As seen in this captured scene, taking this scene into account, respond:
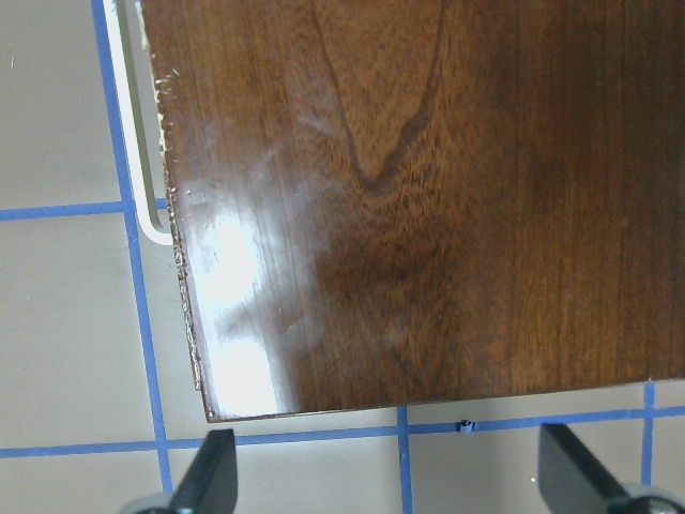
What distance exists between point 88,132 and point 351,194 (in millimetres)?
323

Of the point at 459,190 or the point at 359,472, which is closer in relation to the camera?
the point at 459,190

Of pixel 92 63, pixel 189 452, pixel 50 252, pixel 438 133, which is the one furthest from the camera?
pixel 189 452

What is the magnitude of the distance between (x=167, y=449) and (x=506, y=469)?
34.0 cm

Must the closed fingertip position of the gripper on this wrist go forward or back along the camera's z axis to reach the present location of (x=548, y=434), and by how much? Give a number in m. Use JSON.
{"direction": "back", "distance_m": 0.022}

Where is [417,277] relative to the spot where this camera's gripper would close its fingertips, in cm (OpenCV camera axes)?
(2.4, -4.8, 8.9)

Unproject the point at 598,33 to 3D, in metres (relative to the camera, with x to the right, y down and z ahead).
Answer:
(0.118, -0.105, 0.229)

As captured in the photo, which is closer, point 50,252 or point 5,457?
point 50,252

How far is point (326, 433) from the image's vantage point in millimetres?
492

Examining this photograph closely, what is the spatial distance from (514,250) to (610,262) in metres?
0.05

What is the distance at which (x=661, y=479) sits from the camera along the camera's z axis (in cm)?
49.6

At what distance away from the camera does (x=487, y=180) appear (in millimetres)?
241

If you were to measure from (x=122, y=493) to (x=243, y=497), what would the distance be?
0.12m

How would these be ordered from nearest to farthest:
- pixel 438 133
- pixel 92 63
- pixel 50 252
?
pixel 438 133 < pixel 92 63 < pixel 50 252

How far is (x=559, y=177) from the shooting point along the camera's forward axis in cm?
24.0

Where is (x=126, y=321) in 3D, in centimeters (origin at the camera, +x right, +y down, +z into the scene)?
(-21.0, 6.0, 47.7)

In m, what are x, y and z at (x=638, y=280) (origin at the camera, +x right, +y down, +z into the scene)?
(0.146, 0.010, 0.248)

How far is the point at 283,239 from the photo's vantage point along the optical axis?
24.7 centimetres

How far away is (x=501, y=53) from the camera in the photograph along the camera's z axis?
9.11 inches

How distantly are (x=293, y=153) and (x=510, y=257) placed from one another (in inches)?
4.66

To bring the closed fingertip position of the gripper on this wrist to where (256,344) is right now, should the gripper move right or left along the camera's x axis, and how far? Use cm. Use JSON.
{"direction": "left", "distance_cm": 5.8}

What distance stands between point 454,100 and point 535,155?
48 millimetres

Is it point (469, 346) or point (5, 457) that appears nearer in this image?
point (469, 346)

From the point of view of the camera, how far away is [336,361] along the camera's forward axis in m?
0.26

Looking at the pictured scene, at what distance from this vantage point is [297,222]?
0.807 feet

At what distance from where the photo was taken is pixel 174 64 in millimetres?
234

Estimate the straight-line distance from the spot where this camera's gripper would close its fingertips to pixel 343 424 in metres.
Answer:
0.35
